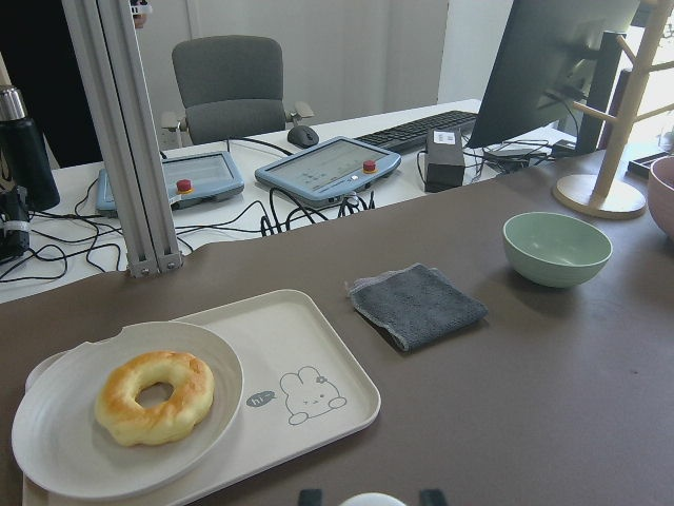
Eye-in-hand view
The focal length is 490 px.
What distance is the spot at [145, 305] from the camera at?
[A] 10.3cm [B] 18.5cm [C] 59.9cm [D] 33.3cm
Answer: [C]
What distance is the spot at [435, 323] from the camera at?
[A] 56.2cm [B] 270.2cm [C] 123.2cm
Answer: [A]
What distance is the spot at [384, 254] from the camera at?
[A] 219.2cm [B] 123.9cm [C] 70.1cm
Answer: [C]
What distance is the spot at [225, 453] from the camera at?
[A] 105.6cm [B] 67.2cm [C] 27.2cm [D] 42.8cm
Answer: [D]
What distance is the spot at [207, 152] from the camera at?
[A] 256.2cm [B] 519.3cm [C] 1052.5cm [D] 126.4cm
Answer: [D]
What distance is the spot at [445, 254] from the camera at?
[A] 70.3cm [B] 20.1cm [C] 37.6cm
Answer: [A]
